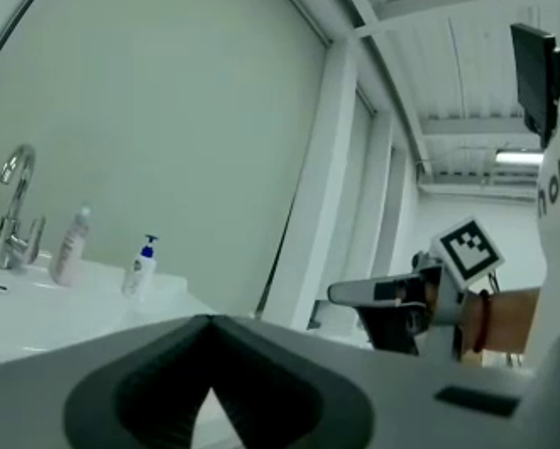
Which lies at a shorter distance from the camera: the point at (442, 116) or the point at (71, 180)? The point at (71, 180)
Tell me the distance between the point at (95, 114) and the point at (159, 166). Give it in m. 0.29 metres
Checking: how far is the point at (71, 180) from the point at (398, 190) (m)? 3.18 metres
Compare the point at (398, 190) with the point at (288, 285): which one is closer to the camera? The point at (288, 285)
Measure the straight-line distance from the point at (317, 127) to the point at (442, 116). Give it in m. 2.12 metres
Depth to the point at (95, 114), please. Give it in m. 0.61 metres
